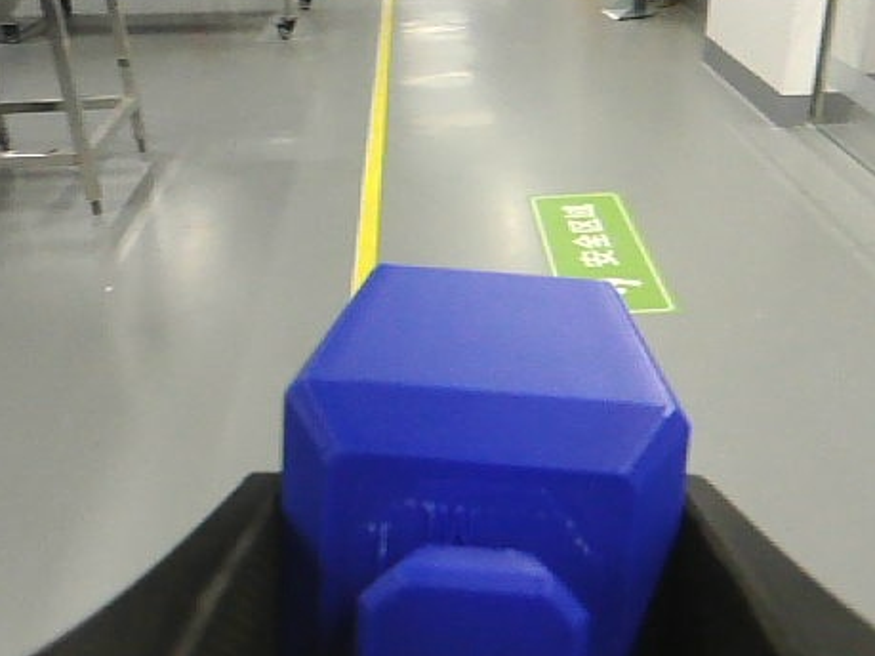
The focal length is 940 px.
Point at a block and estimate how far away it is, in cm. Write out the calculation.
Position in the image: (481, 397)
Edges: (281, 506), (677, 538)
Apparent size = sqrt((677 - 281)^2 + (538 - 506)^2) = 397 px
Actual size: about 4.5 cm
Depth = focal length * actual size / apparent size = 940 * 4.5 / 397 = 10.7 cm
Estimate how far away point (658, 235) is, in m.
2.607
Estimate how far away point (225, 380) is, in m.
2.000
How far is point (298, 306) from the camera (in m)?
2.281
